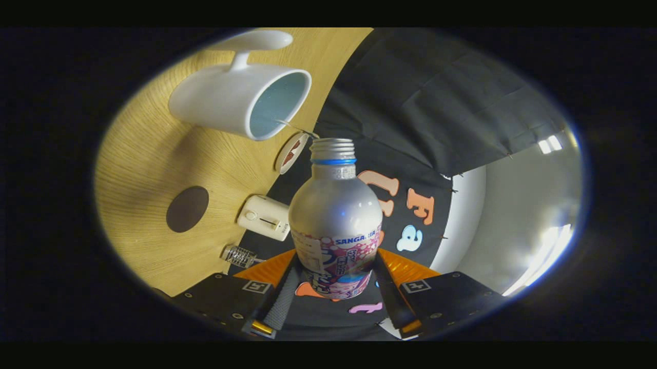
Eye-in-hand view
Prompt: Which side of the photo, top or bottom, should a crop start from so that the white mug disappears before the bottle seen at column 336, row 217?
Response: top

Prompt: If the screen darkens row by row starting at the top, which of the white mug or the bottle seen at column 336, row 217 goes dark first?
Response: the white mug

